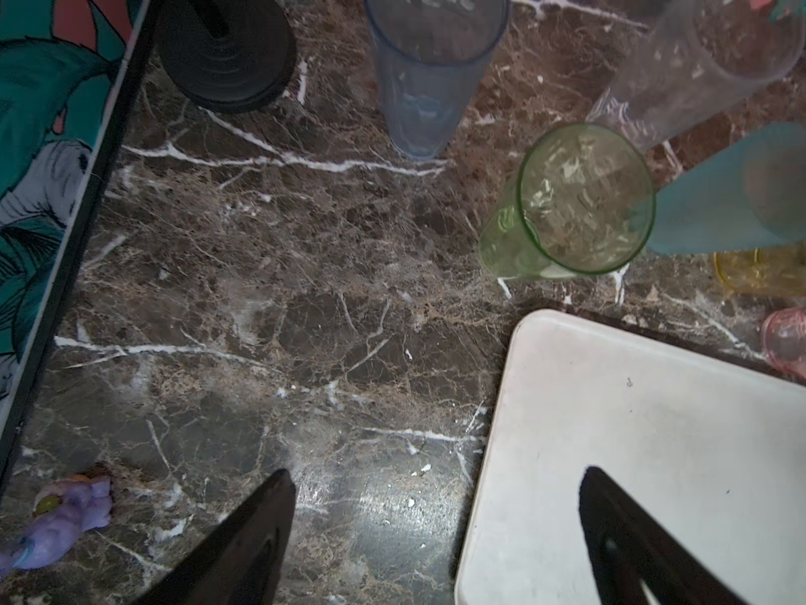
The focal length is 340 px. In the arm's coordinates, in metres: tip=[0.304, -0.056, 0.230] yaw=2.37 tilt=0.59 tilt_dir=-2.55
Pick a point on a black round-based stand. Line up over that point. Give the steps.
Black round-based stand: pixel (227, 43)
Where the gripper would land: (403, 380)
Error right in the picture ≈ -0.152 m
Error up in the picture ≈ 0.272 m
Picture right, in the arm's axes = (cos(yaw), sin(yaw)) = (cos(2.37), sin(2.37)) = (-0.717, 0.697)
Picture up, in the arm's axes = (-sin(yaw), cos(yaw)) = (-0.697, -0.717)
Move = error right × picture right + error up × picture up = -0.152 × (-0.717, 0.697) + 0.272 × (-0.697, -0.717) = (-0.081, -0.301) m
New position = tip + move = (0.304, -0.056) + (-0.081, -0.301) = (0.223, -0.357) m
Distance to move = √((-0.081)² + (-0.301)²) = 0.312 m
Already lined up (within 0.02 m)? 0.312 ≥ 0.02, so no
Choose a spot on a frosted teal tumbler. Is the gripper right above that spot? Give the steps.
Frosted teal tumbler: pixel (757, 198)
Where the gripper would land: (403, 380)
Error right in the picture ≈ 0.236 m
Error up in the picture ≈ 0.124 m
Picture right, in the arm's axes = (cos(yaw), sin(yaw)) = (cos(2.37), sin(2.37)) = (-0.717, 0.697)
Picture up, in the arm's axes = (-sin(yaw), cos(yaw)) = (-0.697, -0.717)
Move = error right × picture right + error up × picture up = 0.236 × (-0.717, 0.697) + 0.124 × (-0.697, -0.717) = (-0.256, 0.076) m
New position = tip + move = (0.304, -0.056) + (-0.256, 0.076) = (0.048, 0.020) m
Distance to move = √((-0.256)² + 0.076²) = 0.267 m
Lined up (within 0.02 m)? 0.267 ≥ 0.02, so no
